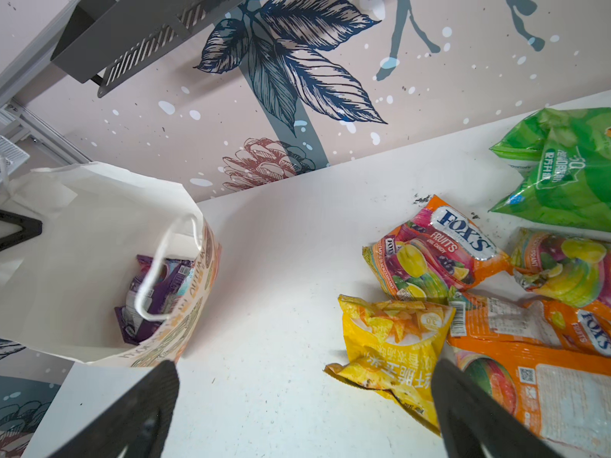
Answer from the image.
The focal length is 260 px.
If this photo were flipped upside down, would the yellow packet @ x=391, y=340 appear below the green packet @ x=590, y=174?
no

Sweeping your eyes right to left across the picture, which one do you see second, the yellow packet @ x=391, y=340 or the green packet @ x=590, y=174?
the yellow packet

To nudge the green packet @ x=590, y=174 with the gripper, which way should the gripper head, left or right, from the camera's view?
right

